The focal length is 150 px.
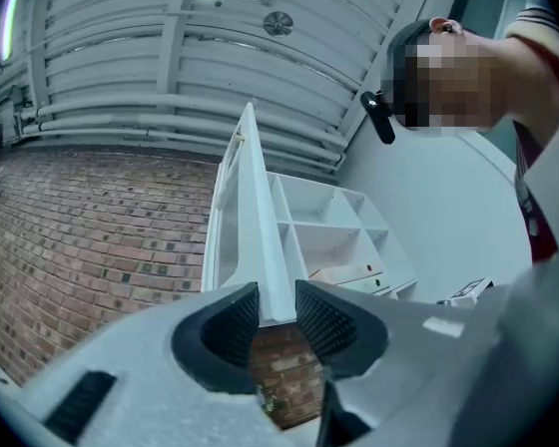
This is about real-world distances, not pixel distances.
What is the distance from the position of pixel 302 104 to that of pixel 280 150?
593mm

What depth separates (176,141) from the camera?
3.466 ft

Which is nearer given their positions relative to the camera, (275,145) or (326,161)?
(275,145)

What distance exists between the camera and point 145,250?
56.0 cm

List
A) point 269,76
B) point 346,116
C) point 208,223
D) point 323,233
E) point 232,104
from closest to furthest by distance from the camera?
1. point 323,233
2. point 208,223
3. point 232,104
4. point 269,76
5. point 346,116

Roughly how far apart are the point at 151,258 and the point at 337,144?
1663 mm

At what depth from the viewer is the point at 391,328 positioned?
4.5cm

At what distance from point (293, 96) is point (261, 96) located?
33.4cm

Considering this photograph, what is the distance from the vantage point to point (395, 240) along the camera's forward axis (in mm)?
800

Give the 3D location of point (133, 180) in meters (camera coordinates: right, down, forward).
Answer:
(-0.990, -0.276, 0.736)

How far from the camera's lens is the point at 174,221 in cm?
71.0

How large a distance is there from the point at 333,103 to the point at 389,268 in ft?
5.47

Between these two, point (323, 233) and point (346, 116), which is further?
point (346, 116)

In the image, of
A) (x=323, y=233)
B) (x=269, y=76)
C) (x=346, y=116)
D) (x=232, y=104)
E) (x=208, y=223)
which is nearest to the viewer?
(x=323, y=233)

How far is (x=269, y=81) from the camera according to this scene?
105.8 cm

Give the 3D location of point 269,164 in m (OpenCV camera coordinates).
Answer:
(-0.101, -0.590, 1.417)

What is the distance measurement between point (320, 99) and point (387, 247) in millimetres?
1537

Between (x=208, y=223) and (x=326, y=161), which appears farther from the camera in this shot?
(x=326, y=161)

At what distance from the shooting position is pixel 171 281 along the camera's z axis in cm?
54.0

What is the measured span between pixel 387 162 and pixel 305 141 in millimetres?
790

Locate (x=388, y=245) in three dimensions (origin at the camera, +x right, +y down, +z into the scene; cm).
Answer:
(68.2, 15.0, 83.5)

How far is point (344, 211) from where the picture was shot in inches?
33.29

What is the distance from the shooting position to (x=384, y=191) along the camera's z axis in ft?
3.86
